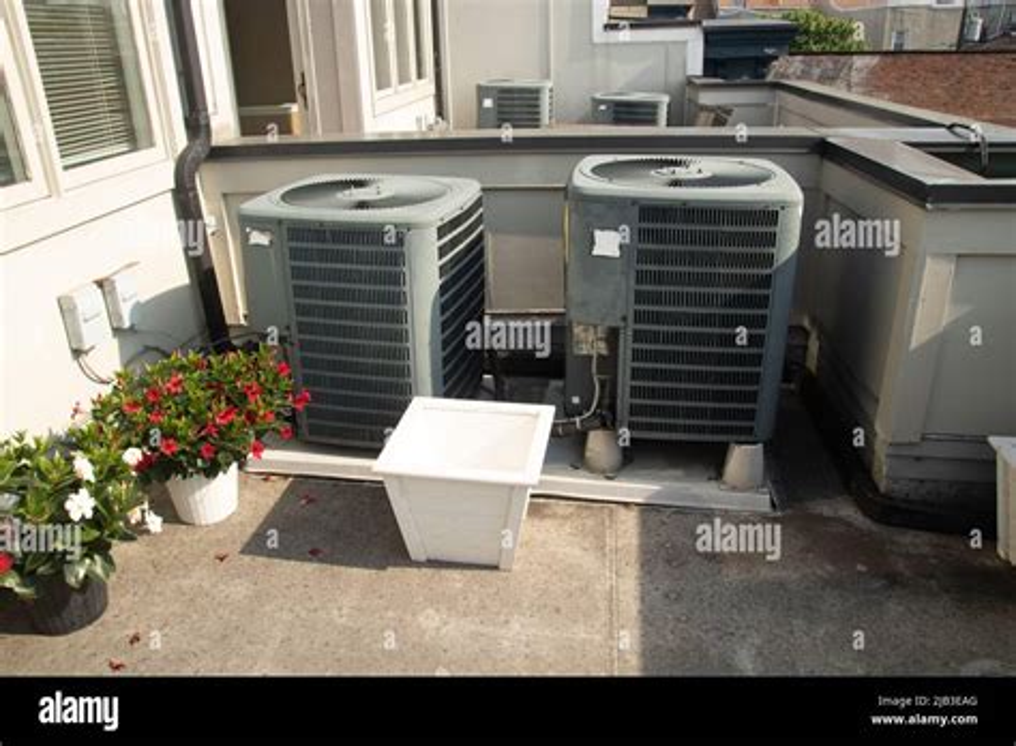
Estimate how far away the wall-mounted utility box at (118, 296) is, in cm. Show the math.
Edge pixels: (124, 264), (125, 330)
Actual size ≈ 27.5 cm
Size in pixels = √((125 - 124)² + (330 - 264)²) = 66 px
Focal length ≈ 780 px
Distance from the camera = focal length × actual size / size in pixels = 780 × 27.5 / 66 = 325.0 cm
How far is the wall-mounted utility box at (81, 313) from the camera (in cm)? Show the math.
Edge pixels: (77, 287), (94, 349)
Actual size ≈ 25.0 cm
Size in pixels = √((94 - 77)² + (349 - 287)²) = 64 px
Distance from the camera = focal length × actual size / size in pixels = 780 × 25.0 / 64 = 304.7 cm
